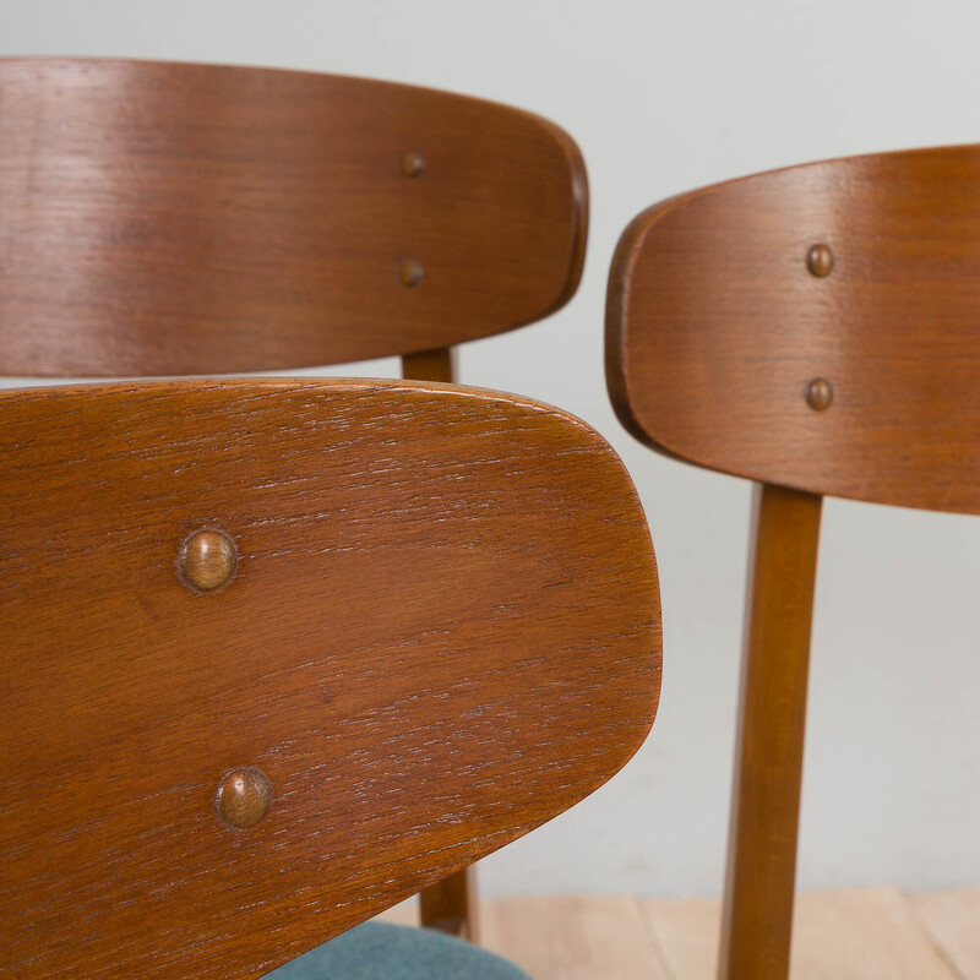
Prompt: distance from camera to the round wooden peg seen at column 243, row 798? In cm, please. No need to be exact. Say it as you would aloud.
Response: Forty centimetres

